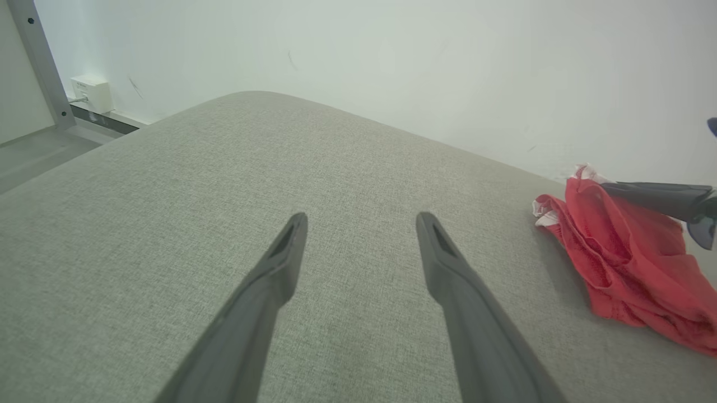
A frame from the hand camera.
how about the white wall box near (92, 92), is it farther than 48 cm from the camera Yes
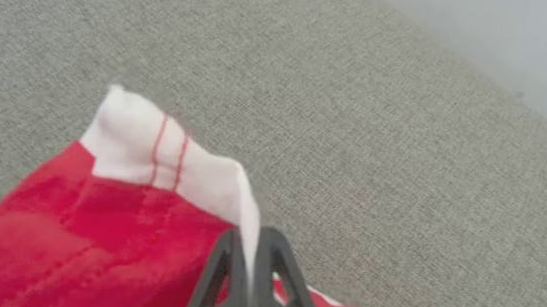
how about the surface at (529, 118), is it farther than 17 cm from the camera Yes
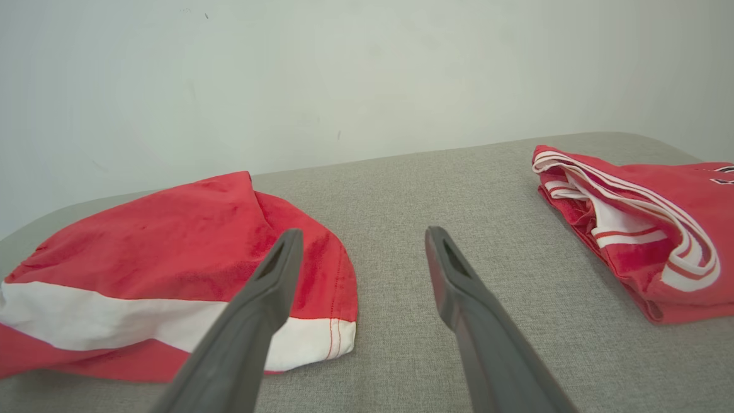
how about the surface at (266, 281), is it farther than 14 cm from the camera No
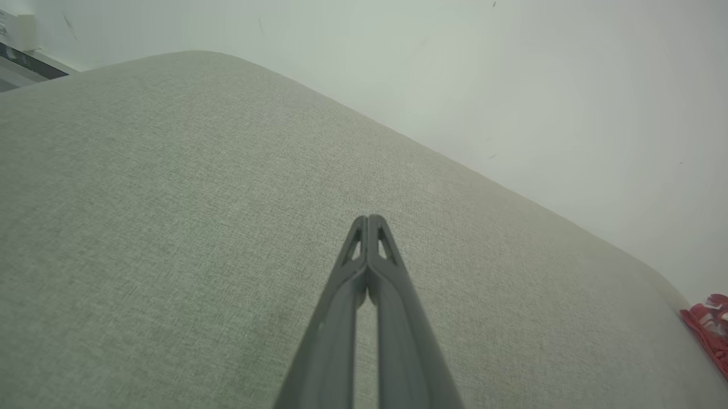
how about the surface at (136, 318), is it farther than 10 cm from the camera Yes
